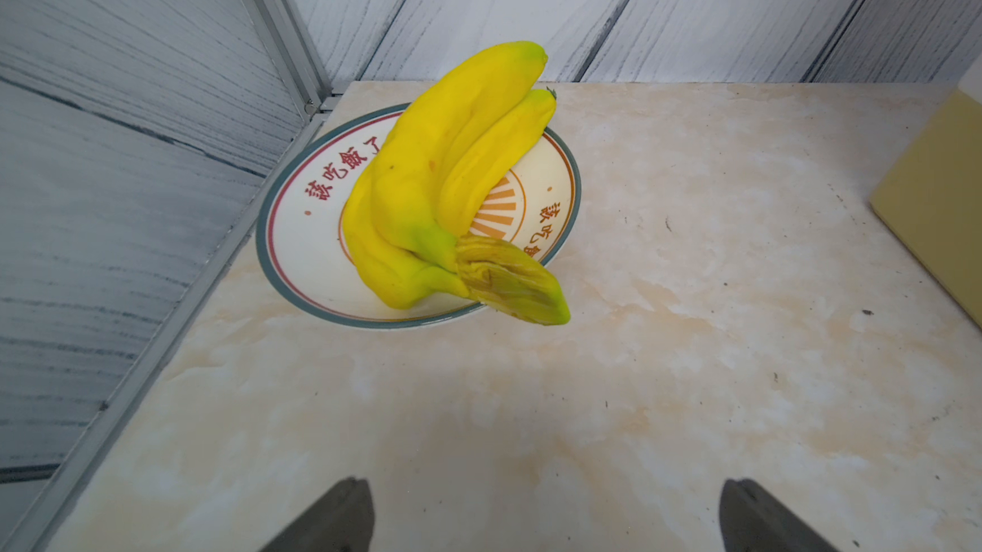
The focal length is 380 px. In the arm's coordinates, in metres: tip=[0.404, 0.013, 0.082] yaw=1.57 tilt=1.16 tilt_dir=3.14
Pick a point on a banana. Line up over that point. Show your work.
Banana: at (511, 136)
Spot straight below the gripper: (536, 536)
Offset right in the image ≈ -0.013 m
Offset up in the image ≈ 0.200 m
Image right, in the arm's axes = (cos(yaw), sin(yaw)) = (cos(1.57), sin(1.57)) = (0.001, 1.000)
Image up, in the arm's axes = (-sin(yaw), cos(yaw)) = (-1.000, 0.001)
Move = offset right * image right + offset up * image up = -0.013 * (0.001, 1.000) + 0.200 * (-1.000, 0.001) = (-0.200, -0.013) m
Target = tip + move = (0.404, 0.013) + (-0.200, -0.013) = (0.204, 0.000) m
Length of the move = sqrt((-0.200)^2 + (-0.013)^2) = 0.200 m
Already lined up (within 0.02 m)? 0.200 >= 0.02, so no
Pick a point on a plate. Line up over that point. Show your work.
Plate: at (526, 214)
Spot straight below the gripper: (536, 536)
Offset right in the image ≈ -0.004 m
Offset up in the image ≈ 0.165 m
Image right, in the arm's axes = (cos(yaw), sin(yaw)) = (cos(1.57), sin(1.57)) = (0.001, 1.000)
Image up, in the arm's axes = (-sin(yaw), cos(yaw)) = (-1.000, 0.001)
Move = offset right * image right + offset up * image up = -0.004 * (0.001, 1.000) + 0.165 * (-1.000, 0.001) = (-0.165, -0.004) m
Target = tip + move = (0.404, 0.013) + (-0.165, -0.004) = (0.239, 0.009) m
Length of the move = sqrt((-0.165)^2 + (-0.004)^2) = 0.165 m
Already lined up (within 0.02 m)? 0.165 >= 0.02, so no
